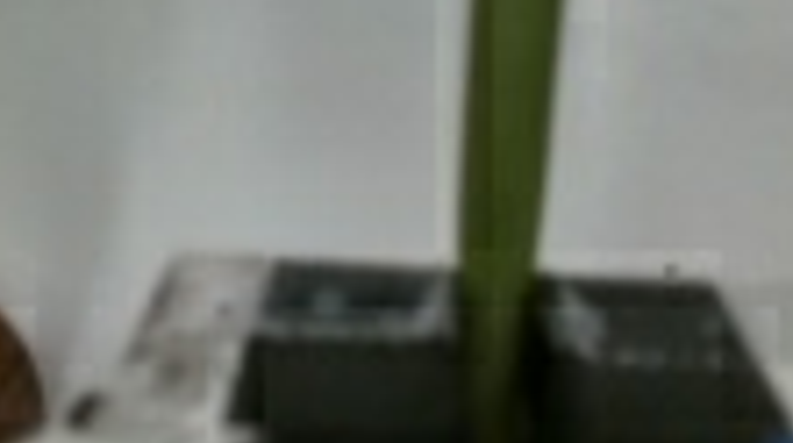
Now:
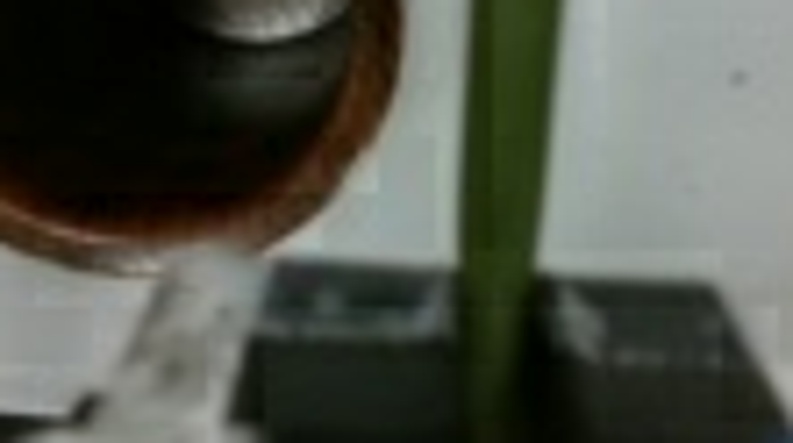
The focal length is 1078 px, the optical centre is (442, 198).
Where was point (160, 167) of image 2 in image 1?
out of view
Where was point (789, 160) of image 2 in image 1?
out of view
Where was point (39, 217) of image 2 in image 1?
out of view
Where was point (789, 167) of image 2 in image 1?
out of view
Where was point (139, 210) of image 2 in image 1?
out of view
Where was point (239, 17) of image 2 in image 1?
out of view
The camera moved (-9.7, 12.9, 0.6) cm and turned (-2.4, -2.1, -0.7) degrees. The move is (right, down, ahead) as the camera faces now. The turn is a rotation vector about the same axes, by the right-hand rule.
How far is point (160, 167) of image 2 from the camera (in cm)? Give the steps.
In image 1: out of view, so can't triangulate
Depth: about 20.9 cm
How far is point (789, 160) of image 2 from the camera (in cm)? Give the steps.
In image 1: out of view, so can't triangulate
Depth: about 33.4 cm
